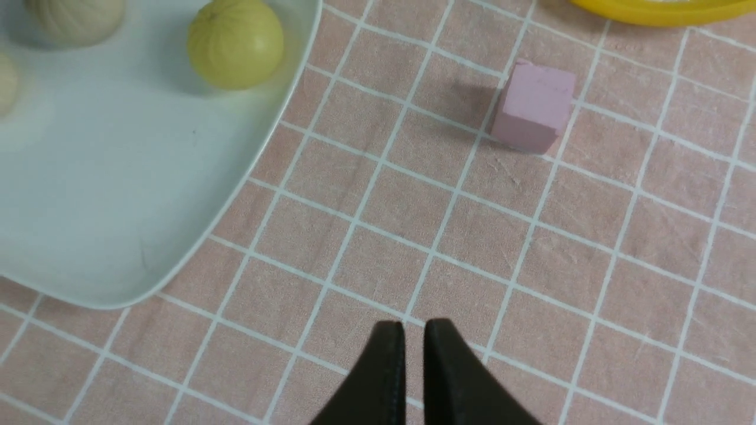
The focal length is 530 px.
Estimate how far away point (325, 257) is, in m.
0.305
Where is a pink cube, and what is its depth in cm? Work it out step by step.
Pixel: (531, 118)
Opposite edges: (522, 151), (545, 67)
Size in pixels = sqrt((545 - 522)**2 + (151 - 67)**2) = 87 px
Actual size ~ 4.8 cm
Distance from the camera = focal length * actual size / size in pixels = 530 * 4.8 / 87 = 29.2 cm
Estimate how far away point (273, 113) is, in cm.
30.8
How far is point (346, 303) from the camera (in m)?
0.298
